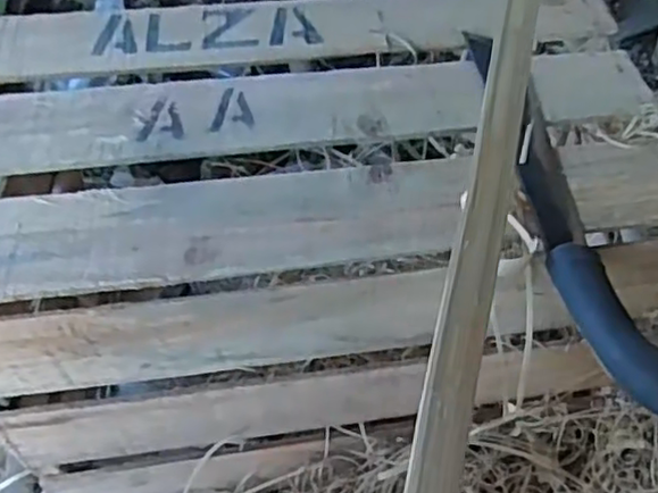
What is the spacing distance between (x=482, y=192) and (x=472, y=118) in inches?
12.60

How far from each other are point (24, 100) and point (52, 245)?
0.16 meters

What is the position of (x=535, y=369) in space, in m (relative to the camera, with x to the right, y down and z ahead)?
(0.192, 0.114, 0.648)

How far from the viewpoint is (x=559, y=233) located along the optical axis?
504 mm

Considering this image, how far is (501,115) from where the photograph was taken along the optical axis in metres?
0.30

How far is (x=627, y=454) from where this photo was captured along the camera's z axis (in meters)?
0.63

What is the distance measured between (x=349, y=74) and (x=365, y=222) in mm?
177

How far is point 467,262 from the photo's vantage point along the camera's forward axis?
26.7 cm

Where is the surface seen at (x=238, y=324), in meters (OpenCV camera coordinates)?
(-0.067, 0.059, 0.548)

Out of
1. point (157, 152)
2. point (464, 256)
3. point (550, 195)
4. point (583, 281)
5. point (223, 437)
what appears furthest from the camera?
point (223, 437)

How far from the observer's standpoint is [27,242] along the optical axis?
54.1cm

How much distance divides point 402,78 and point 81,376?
357mm

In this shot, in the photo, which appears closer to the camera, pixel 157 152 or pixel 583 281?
pixel 583 281

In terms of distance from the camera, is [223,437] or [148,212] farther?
[223,437]

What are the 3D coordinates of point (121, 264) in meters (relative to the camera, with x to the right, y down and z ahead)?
(-0.143, 0.014, 0.524)

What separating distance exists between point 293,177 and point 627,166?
259 mm

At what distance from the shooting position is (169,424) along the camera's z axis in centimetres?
63.5

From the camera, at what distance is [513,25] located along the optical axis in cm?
31.9

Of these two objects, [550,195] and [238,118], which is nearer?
[550,195]

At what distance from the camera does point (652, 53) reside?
4.036 feet

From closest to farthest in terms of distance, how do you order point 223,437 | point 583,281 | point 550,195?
1. point 583,281
2. point 550,195
3. point 223,437

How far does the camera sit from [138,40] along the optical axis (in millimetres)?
694

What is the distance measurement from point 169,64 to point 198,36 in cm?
3.9
